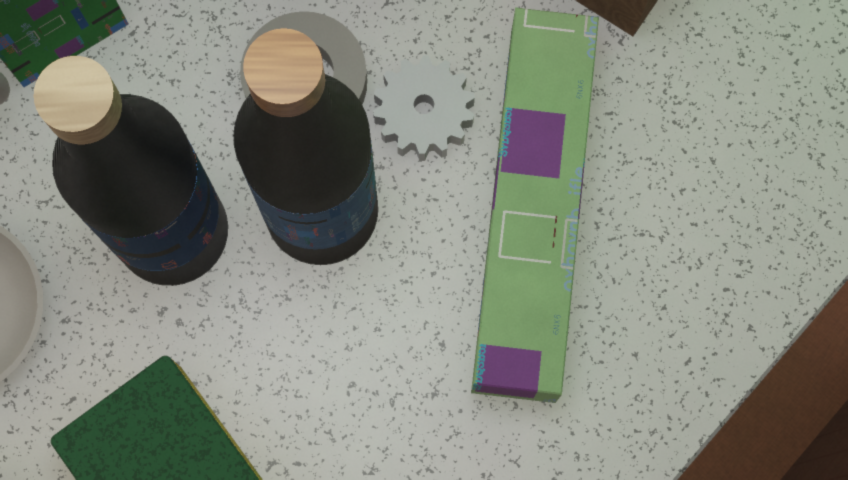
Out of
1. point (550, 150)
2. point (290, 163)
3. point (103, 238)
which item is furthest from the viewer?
point (550, 150)

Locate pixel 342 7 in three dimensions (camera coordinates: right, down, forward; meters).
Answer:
(-0.044, -0.126, 0.826)

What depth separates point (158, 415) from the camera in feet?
2.43

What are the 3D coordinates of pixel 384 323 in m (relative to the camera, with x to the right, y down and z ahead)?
(-0.020, 0.043, 0.789)

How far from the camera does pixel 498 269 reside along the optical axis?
75.6 centimetres

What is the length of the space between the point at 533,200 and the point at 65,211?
0.809 feet

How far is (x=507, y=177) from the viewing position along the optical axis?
0.77 meters

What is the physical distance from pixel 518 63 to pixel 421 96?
57mm

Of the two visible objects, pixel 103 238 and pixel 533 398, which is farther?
pixel 533 398

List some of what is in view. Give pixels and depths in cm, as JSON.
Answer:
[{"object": "bottle", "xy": [305, 151], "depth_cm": 63.0}]

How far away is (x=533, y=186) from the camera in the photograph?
76.6 centimetres

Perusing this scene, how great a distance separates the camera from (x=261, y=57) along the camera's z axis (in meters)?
0.58

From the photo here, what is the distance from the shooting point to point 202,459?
0.74m

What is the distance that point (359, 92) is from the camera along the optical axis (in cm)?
79.6

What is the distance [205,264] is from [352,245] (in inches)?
3.00

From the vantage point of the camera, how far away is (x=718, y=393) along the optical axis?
78.2 cm

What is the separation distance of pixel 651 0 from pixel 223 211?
0.811 ft

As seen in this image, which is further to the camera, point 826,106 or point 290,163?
point 826,106
